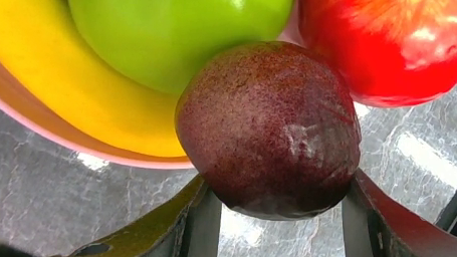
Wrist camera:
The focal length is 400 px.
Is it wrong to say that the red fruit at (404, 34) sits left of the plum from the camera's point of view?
yes

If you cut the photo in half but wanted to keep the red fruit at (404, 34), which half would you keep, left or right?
right

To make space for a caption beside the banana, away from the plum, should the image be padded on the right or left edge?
left

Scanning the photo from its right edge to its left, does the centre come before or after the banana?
before

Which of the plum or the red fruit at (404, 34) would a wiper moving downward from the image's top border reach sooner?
the red fruit

